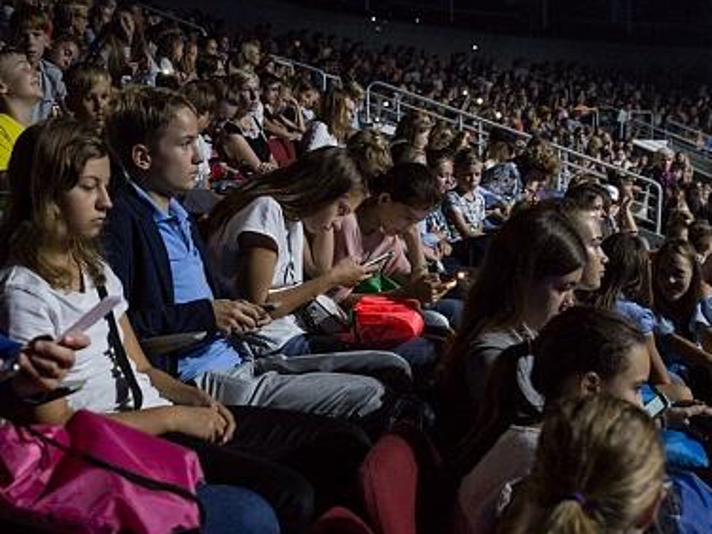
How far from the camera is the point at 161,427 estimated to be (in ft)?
7.11

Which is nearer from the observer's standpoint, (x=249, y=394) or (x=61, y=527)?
(x=61, y=527)

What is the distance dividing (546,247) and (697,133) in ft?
67.4

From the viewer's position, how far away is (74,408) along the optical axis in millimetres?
2179

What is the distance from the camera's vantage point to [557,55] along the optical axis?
2613 centimetres

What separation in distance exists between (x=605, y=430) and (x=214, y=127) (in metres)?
5.51

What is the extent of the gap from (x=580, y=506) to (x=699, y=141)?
70.4 ft

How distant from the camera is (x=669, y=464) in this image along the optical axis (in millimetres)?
2736

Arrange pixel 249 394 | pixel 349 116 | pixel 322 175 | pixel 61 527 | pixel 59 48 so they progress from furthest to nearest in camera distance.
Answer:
pixel 349 116, pixel 59 48, pixel 322 175, pixel 249 394, pixel 61 527

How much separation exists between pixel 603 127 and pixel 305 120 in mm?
12466

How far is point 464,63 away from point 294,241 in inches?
762

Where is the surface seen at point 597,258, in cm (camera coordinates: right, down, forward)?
(84, -3, 352)

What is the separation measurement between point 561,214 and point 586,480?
1.31 m

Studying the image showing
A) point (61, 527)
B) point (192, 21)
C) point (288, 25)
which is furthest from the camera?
point (288, 25)

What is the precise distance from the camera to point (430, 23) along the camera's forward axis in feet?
77.7

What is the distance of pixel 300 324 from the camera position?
12.1 ft

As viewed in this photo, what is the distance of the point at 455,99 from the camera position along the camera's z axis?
1795cm

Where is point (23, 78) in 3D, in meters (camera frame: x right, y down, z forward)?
(-1.32, -0.75, 3.69)

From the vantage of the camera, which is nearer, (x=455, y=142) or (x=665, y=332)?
(x=665, y=332)

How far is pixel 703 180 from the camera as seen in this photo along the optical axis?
19.3 meters

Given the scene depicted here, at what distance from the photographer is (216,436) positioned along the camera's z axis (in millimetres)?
2332

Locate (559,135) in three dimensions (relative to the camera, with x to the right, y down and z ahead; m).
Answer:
(3.48, -2.28, 17.29)
